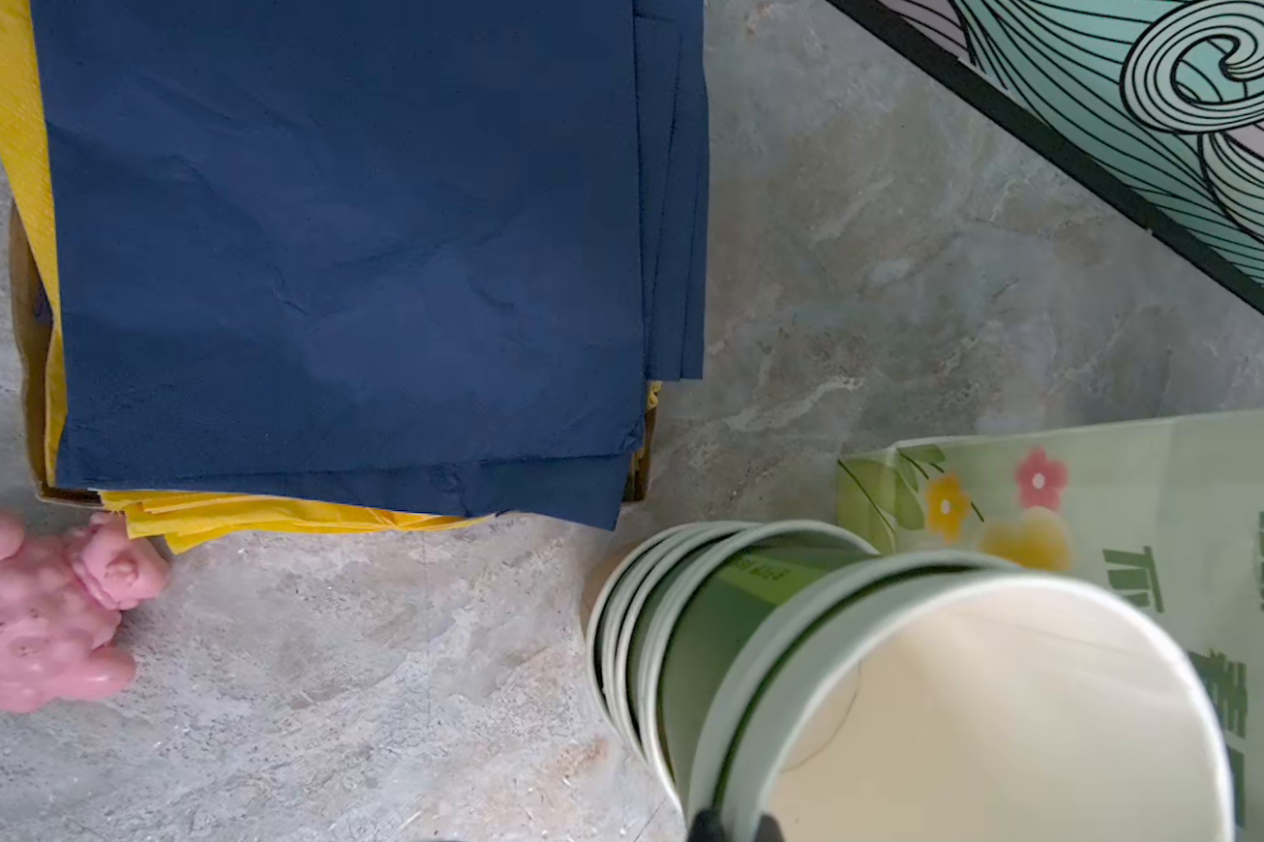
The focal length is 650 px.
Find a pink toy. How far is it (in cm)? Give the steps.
Pixel: (16, 601)
Edges: (22, 712), (27, 538)
Size in pixels = √((27 − 22)² + (712 − 538)²) = 174 px
Physical size ≈ 6.1 cm
Distance = focal length × physical size ÷ size in pixels = 650 × 6.1 ÷ 174 = 22.8 cm
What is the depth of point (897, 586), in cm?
9.7
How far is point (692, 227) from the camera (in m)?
0.279
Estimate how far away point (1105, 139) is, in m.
0.489
